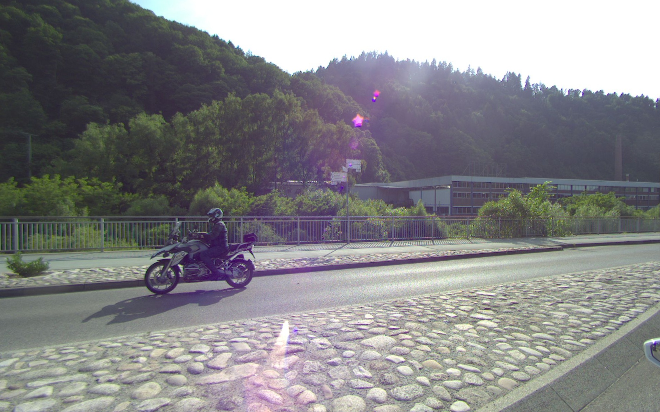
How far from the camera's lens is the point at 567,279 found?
23.1ft

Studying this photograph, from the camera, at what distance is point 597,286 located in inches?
248

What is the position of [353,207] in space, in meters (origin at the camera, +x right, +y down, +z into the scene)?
(2.58, -0.11, 42.20)

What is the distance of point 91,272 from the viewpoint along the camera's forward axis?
26.6 ft

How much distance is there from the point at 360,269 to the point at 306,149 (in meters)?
68.6

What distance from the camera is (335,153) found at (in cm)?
7966

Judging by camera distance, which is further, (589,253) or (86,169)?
(86,169)

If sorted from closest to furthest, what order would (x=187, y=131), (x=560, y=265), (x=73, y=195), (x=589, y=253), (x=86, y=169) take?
(x=560, y=265) → (x=589, y=253) → (x=73, y=195) → (x=86, y=169) → (x=187, y=131)

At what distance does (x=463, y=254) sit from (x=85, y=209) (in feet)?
130

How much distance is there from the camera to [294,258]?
1061 centimetres

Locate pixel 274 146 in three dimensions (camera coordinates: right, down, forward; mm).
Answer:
(-12815, -13142, 74403)

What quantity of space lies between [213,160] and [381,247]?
6750 centimetres

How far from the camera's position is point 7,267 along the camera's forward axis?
883 centimetres

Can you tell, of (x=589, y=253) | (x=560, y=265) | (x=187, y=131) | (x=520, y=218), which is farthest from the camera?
(x=187, y=131)

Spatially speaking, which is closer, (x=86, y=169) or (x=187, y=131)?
(x=86, y=169)

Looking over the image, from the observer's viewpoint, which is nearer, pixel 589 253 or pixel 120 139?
pixel 589 253

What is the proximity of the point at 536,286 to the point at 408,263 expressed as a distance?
15.7 ft

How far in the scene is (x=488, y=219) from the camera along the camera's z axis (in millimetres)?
19904

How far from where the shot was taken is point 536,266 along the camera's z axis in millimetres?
10108

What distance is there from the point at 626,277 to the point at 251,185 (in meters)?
67.7

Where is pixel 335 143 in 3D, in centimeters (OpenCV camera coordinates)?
(61, -1445, 7782)

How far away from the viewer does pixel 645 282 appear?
266 inches

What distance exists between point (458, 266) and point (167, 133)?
6820cm
